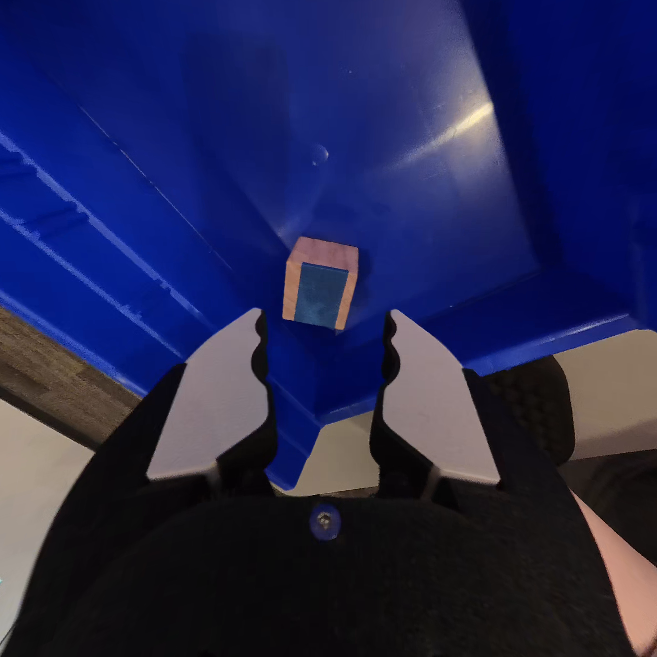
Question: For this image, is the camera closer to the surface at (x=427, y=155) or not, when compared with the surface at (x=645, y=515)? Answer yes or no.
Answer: Yes

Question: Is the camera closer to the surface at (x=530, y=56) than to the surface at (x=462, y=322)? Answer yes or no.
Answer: Yes

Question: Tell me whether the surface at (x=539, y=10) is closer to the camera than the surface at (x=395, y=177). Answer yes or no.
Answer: Yes

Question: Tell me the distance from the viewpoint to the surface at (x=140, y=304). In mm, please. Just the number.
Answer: 136

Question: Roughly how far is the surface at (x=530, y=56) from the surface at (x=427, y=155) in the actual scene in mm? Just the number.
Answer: 48

